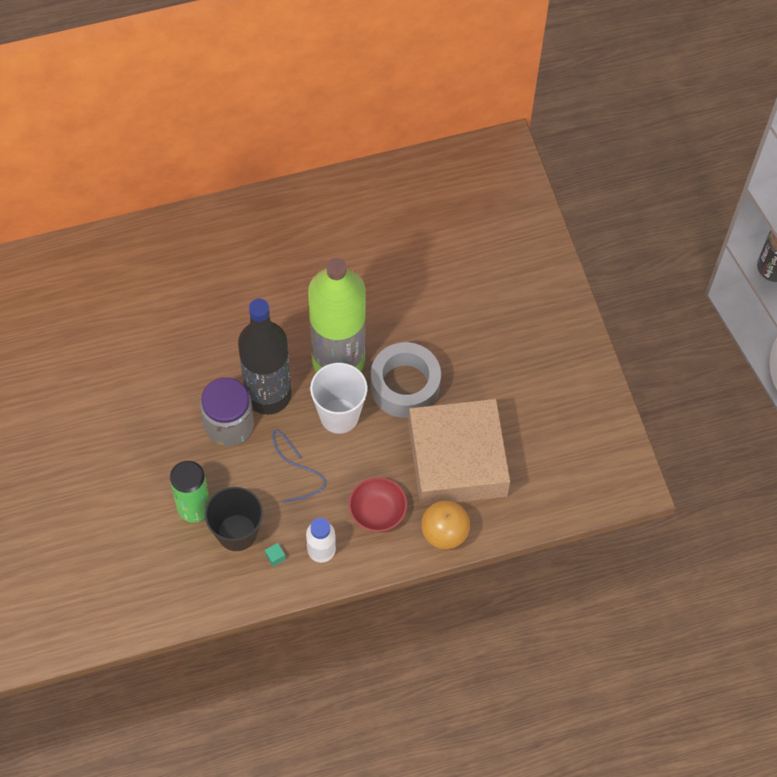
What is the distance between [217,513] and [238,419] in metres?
0.150

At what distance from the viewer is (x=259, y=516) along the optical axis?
2766 millimetres

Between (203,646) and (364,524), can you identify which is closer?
(364,524)

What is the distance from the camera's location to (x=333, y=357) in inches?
112.64

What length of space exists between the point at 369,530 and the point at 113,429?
1.486 feet

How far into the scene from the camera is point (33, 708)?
3360 millimetres

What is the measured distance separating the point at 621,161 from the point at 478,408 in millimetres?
1221

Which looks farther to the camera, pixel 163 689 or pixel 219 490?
pixel 163 689

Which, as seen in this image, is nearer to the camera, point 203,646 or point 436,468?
point 436,468

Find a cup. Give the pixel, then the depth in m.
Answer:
(339, 396), 2.919 m

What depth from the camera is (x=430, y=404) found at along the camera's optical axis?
291.3 cm

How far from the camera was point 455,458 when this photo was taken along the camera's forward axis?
2819 mm

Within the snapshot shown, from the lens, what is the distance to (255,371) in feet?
9.109

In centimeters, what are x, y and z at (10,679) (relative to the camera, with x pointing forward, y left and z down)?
(272.2, 57.3, 44.1)

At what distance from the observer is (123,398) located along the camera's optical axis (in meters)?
2.925

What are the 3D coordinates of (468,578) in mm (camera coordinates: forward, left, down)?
(3482, -155, 369)

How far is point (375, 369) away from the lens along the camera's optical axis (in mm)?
2901

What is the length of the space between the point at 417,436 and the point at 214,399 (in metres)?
0.324

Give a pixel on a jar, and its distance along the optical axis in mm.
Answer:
(227, 412), 2806 mm
